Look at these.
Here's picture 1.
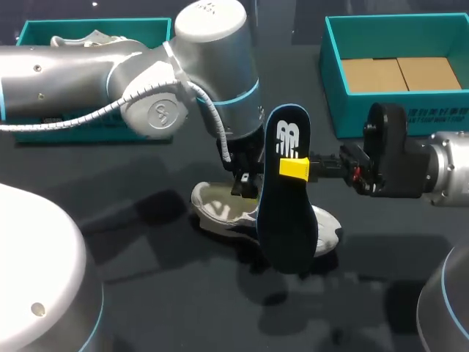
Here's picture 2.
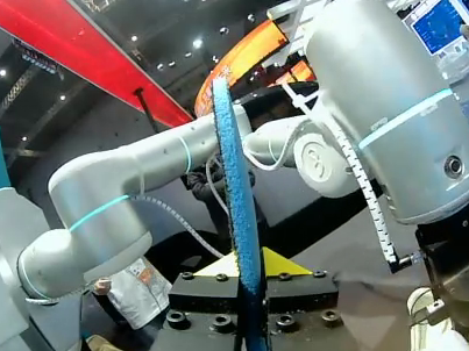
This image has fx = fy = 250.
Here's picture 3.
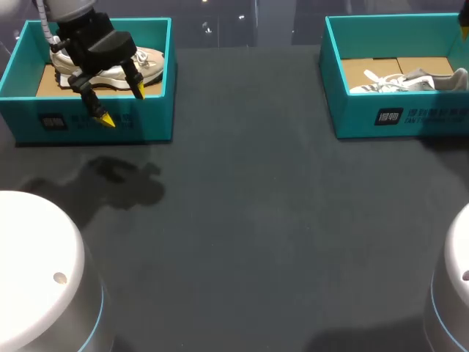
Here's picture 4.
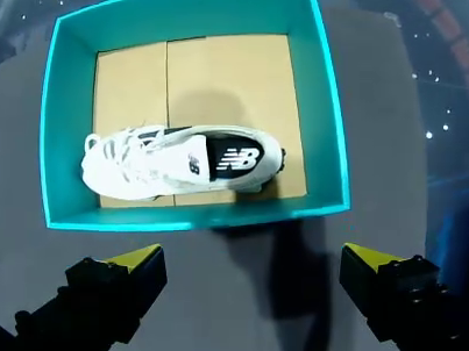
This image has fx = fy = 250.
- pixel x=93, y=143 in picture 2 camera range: 5.89 m
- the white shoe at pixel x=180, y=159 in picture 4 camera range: 0.28 m
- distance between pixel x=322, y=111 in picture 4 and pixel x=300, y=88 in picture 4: 0.09 m
